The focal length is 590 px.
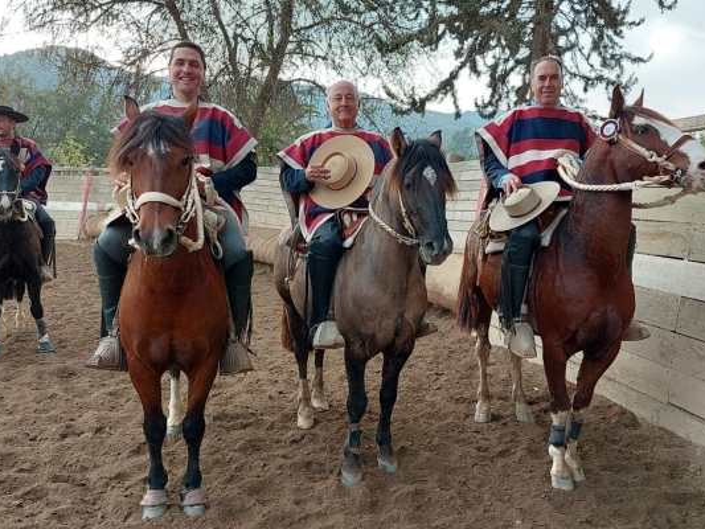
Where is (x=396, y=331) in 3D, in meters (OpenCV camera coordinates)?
(0.27, 0.41, 3.61)

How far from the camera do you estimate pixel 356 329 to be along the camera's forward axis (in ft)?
12.1

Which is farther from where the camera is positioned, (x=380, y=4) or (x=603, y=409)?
(x=380, y=4)

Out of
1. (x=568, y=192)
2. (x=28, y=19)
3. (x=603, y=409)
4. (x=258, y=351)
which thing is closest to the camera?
(x=568, y=192)

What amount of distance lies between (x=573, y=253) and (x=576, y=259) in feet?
0.15

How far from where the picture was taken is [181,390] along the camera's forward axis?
17.0 feet

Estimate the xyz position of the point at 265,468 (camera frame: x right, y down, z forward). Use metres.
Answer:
(-0.56, 1.33, 3.85)

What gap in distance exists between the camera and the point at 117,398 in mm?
5126

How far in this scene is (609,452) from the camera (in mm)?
4061

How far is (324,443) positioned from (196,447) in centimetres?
115

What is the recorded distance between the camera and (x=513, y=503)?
3.43 m

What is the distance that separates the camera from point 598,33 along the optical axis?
13.1 metres

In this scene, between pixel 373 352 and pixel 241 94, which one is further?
pixel 241 94

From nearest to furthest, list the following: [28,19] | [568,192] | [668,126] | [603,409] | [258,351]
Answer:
[668,126], [568,192], [603,409], [258,351], [28,19]

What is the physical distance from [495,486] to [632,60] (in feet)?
42.2

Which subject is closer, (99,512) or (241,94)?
(99,512)

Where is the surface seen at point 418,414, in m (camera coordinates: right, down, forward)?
(0.55, 1.25, 4.88)

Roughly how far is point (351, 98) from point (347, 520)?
2.75m

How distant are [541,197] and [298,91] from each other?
11625 mm

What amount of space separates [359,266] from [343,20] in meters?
11.5

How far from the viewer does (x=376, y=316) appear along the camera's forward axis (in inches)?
141

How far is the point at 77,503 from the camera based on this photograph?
3.43 m

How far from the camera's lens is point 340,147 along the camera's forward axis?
4.03 metres
